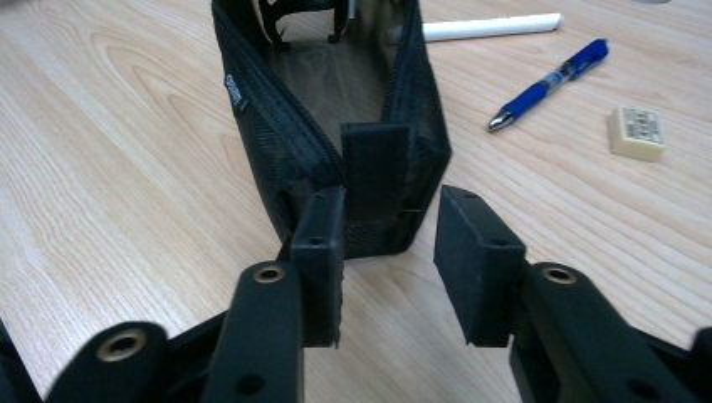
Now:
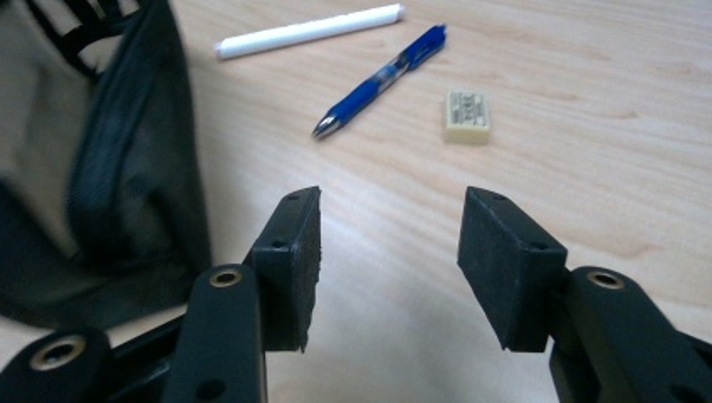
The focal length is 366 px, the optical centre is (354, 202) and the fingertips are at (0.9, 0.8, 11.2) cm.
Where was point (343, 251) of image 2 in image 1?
[525, 235]
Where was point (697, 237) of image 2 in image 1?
out of view
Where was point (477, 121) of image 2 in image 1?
[653, 139]
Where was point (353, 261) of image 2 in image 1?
[535, 245]
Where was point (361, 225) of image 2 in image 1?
[539, 215]
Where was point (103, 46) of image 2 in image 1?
[297, 19]
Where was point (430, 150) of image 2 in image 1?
[598, 158]
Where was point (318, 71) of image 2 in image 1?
[480, 67]
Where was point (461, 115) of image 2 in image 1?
[636, 130]
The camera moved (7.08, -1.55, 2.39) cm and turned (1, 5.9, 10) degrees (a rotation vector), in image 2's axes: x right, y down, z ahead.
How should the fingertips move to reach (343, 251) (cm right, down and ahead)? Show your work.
Match in image 1: (525, 235)
Lens distortion: small
With the camera's turn undone = (525, 235) rotated by (-1, -5.9, -10) degrees = (485, 214)
Parallax in x = 485 - 343 = 142 px
Pixels from centre = 485 - 354 = 131 px
Depth = (focal length * move right - pixels from centre * move ahead) / parallax = (366 * 7.08 - 131 * 2.39) / 142 = (2591.28 - 313.09) / 142 = 2278.19 / 142 = 16.0 cm
Right of the camera = (x - centre x) * depth / focal length = (343 - 354) * 16.0 / 366 = -0.5 cm
Down from the camera = (y - centre y) * depth / focal length = (251 - 202) * 16.0 / 366 = 2.1 cm
Offset = (right, down, depth) - fingertips = (-0.5, 2.1, 16.0) - (0.9, 0.8, 11.2) = (-1.4, 1.3, 4.8) cm
Is that point where the fingertips would close? no
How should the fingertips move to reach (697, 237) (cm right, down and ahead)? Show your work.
Match in image 1: out of view, so can't triangulate
Depth by eye: about 16.1 cm
Right of the camera: about 15.3 cm
Down from the camera: about 1.6 cm
Offset = (right, down, depth) - fingertips = (15.3, 1.6, 16.1) - (0.9, 0.8, 11.2) = (14.4, 0.8, 4.9) cm
Is that point where the fingertips would close? no
